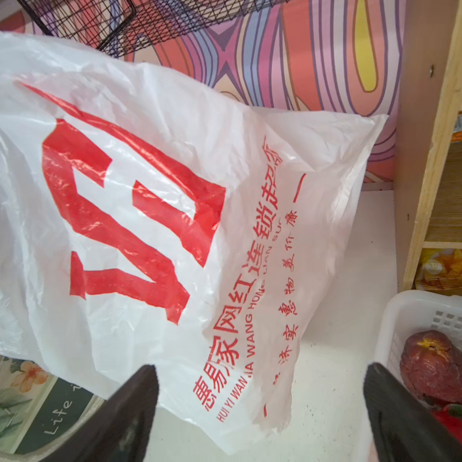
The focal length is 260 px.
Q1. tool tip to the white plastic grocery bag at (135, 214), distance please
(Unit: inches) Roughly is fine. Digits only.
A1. 4

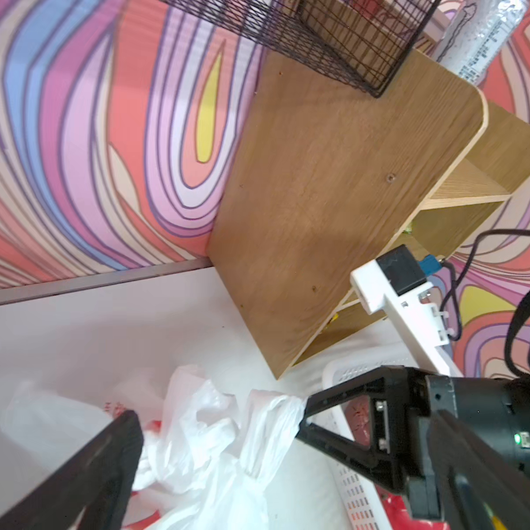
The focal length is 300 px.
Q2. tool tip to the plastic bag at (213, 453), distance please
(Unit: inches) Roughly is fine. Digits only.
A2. 5

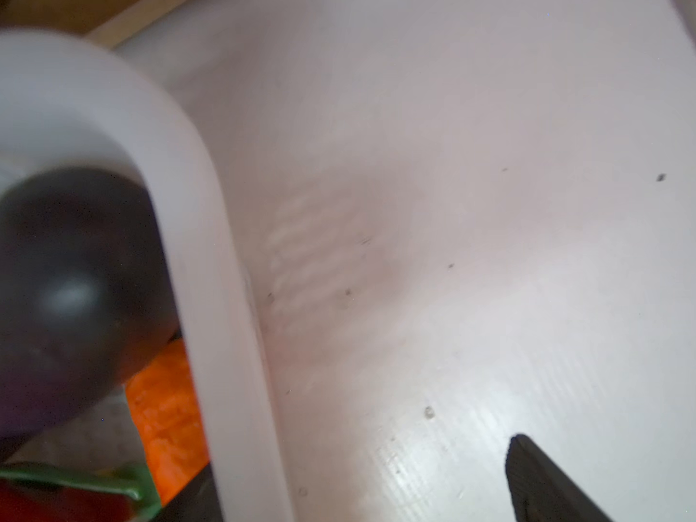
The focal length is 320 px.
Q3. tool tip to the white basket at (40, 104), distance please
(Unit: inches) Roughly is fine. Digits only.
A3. 4

